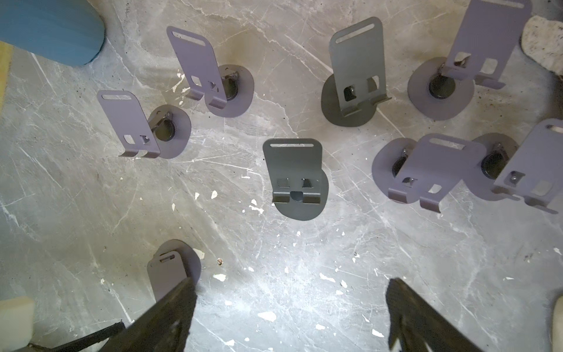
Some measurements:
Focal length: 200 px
The dark stand at (293, 170) closer than 90 millimetres to the fingertips? (yes/no)
Answer: no
